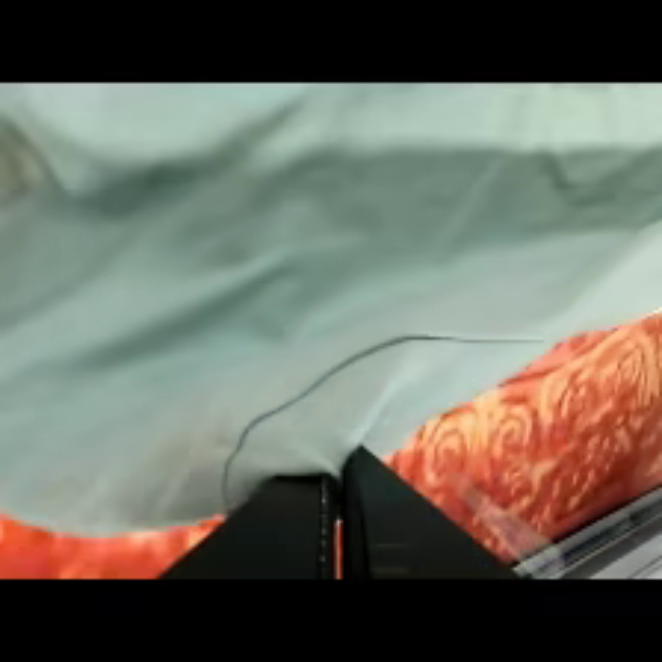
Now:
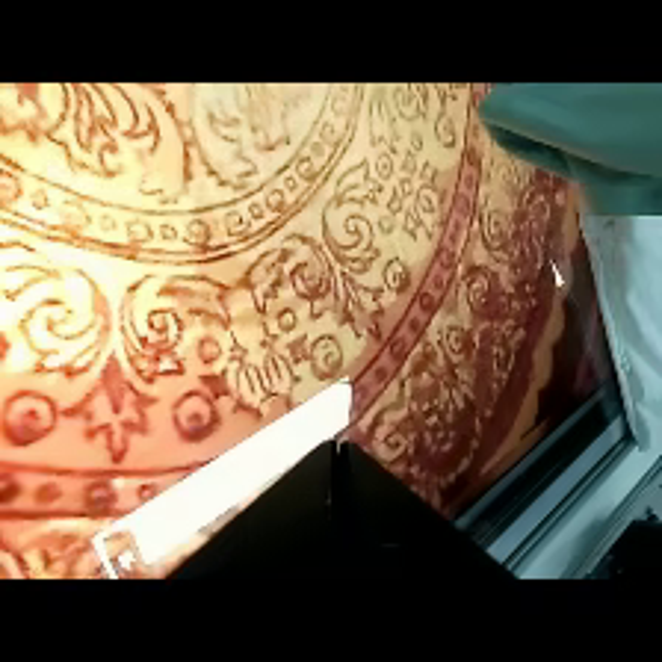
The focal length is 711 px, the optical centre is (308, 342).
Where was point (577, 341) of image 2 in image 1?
out of view
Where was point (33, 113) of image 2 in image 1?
out of view
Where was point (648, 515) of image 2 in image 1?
out of view
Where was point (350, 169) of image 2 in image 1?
out of view
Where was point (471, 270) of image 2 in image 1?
out of view
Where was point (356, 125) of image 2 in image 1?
out of view
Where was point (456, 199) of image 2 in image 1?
out of view
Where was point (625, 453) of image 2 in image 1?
out of view
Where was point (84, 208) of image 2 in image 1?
out of view
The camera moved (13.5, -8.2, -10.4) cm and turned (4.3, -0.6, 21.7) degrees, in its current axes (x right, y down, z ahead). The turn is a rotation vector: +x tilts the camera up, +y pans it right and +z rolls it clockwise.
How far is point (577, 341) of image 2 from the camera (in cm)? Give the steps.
Match in image 1: out of view, so can't triangulate
Estimated depth ≈ 76.4 cm
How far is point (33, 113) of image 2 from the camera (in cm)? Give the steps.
Match in image 1: out of view, so can't triangulate
Estimated depth ≈ 40.6 cm
